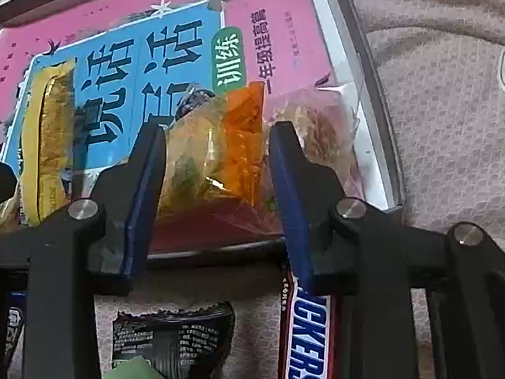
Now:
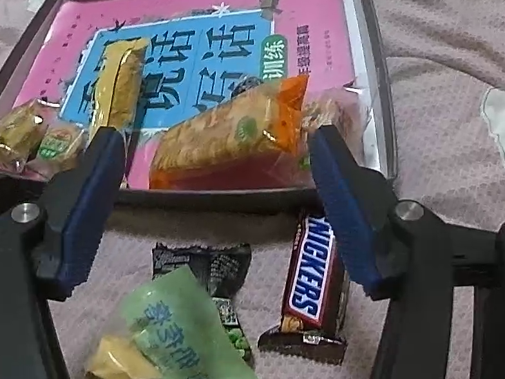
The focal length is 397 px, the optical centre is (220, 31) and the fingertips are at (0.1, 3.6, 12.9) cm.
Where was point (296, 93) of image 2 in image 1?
[250, 109]
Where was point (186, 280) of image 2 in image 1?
[150, 369]
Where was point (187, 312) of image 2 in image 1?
out of view
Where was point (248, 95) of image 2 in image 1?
[189, 120]
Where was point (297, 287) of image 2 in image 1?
[293, 361]
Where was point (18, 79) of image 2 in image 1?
out of view
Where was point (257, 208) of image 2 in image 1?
[230, 259]
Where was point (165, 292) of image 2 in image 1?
out of view
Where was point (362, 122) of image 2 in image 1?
[349, 128]
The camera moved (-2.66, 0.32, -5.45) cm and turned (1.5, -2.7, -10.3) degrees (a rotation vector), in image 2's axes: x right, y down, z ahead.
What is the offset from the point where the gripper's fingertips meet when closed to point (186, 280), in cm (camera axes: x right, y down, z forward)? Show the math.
Same point in image 1: (150, 369)
Lens distortion: too large to triangulate
Depth by eye ≈ 14.9 cm
Right of the camera ≈ -1.5 cm
Down from the camera ≈ 10.9 cm
From the fingertips = (right, down, depth) - fingertips = (-1.5, 10.9, 14.9) - (0.1, 3.6, 12.9) = (-1.6, 7.3, 2.0) cm
Is that point where the fingertips would close? no
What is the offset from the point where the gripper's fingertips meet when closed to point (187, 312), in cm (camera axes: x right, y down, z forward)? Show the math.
Same point in image 1: out of view, so can't triangulate
Depth by eye ≈ 14.2 cm
Right of the camera ≈ -1.4 cm
Down from the camera ≈ 12.4 cm
From the fingertips = (right, down, depth) - fingertips = (-1.4, 12.4, 14.2) - (0.1, 3.6, 12.9) = (-1.5, 8.8, 1.3) cm
Is that point where the fingertips would close? no
